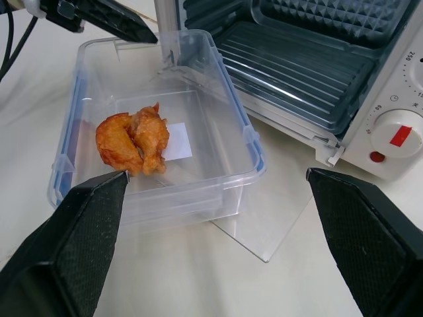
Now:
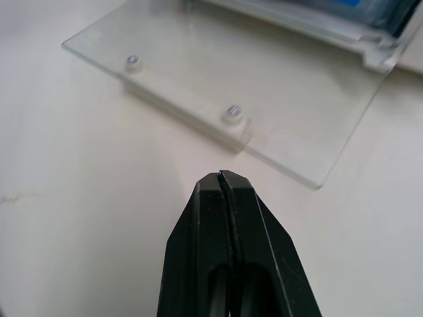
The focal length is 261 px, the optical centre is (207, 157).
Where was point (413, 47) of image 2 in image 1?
[350, 149]
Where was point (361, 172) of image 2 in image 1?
[303, 245]
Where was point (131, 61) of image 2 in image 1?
hidden
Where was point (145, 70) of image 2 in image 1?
hidden
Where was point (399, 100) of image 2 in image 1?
hidden
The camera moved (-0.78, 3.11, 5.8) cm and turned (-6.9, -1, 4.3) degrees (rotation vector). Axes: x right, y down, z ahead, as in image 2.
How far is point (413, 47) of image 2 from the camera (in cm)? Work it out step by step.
In image 1: (350, 149)
Lens distortion: small
Without the rotation = (350, 149) rotated by (6.9, 1, -4.3) degrees = (356, 106)
Disparity in y = 106 - 47 = 59 px
Pixels from centre = 106 - 157 = -51 px
Depth = (focal length × move down - pixels from centre × move ahead) / disparity = (261 × 3.11 - (-51) × 5.8) / 59 = (811.71 - (-295.8)) / 59 = 1107.51 / 59 = 18.8 cm
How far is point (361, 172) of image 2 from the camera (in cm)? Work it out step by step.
In image 1: (303, 245)
Lens distortion: small
Without the rotation = (303, 245) rotated by (6.9, 1, -4.3) degrees = (310, 204)
Disparity in x = 310 - 361 = -51 px
Pixels from centre = 310 - 207 = 103 px
Depth = (focal length × move right - pixels from centre × move ahead) / disparity = (261 × (-0.78) - 103 × 5.8) / (-51) = (-203.58 - 597.4) / (-51) = -800.98 / (-51) = 15.7 cm
